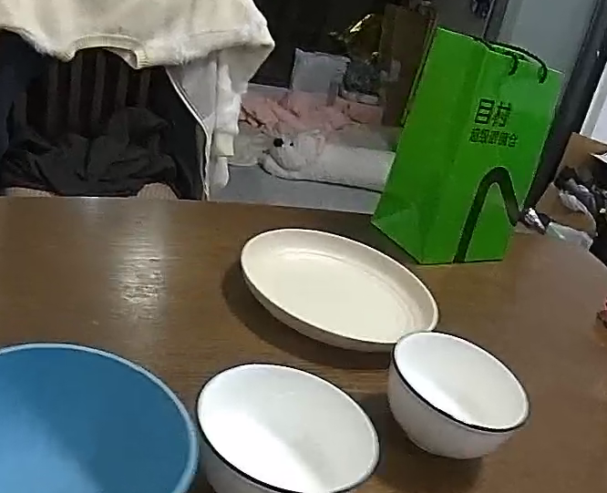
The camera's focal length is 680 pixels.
Of the point at (346, 218) and the point at (108, 414), the camera is closer to the point at (108, 414).
With the point at (29, 441) set to zero depth, the point at (154, 230) sits at 0.327 metres.
The z-distance from the camera to the point at (314, 18) is 4.107 metres.
The camera depth at the point at (269, 167) is 3.065 metres.
From where the picture was taken, the point at (399, 308) is about 0.682 metres away.
The straight-line distance between the point at (29, 441) and the point at (269, 167) is 2.732 metres.
distance from the point at (108, 414) to the point at (314, 18) is roughly 4.028 metres
